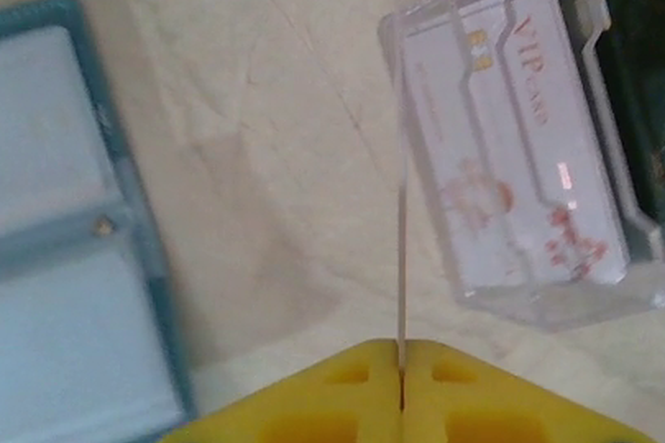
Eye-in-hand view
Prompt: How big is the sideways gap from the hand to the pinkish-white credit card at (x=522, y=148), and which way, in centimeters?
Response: Right: 3.7 cm.

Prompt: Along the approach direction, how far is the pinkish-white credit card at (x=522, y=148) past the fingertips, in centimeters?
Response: Roughly 10.4 cm.

